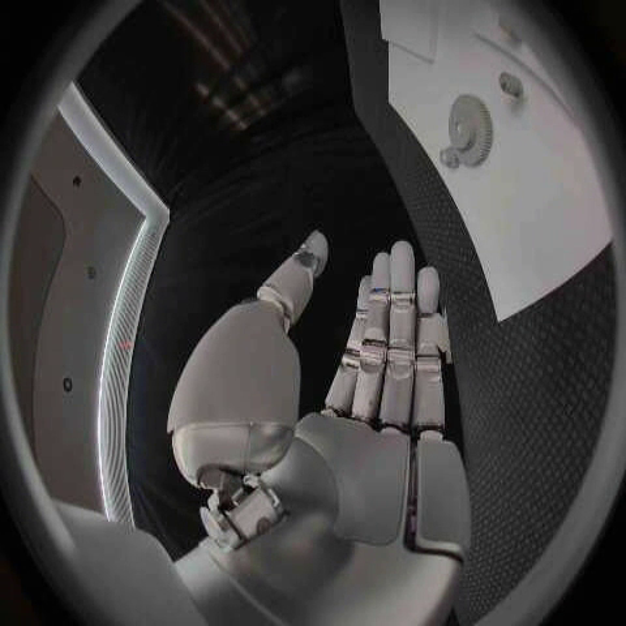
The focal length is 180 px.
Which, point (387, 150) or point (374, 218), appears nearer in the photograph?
point (387, 150)

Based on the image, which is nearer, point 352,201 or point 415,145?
point 415,145

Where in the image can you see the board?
[548,210]

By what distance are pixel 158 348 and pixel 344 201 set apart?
138.0 cm

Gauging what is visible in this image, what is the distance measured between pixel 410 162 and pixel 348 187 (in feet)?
2.069

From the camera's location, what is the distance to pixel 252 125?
904mm

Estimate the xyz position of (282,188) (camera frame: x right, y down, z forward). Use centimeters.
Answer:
(-19.7, -58.4, 93.0)

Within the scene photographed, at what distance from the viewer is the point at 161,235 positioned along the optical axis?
3.898ft

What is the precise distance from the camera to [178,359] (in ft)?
2.785

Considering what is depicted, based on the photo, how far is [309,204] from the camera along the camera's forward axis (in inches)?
33.76

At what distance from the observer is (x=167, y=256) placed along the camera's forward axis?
1.102 m

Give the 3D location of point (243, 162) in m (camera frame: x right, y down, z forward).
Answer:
(-0.555, -0.920, 1.101)

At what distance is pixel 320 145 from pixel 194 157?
3.159ft

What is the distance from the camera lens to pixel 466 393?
21.3cm

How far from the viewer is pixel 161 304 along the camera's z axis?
0.997 m

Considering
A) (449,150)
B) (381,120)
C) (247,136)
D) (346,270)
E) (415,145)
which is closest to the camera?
(449,150)

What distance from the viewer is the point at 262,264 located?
835mm

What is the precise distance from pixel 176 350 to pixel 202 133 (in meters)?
1.196
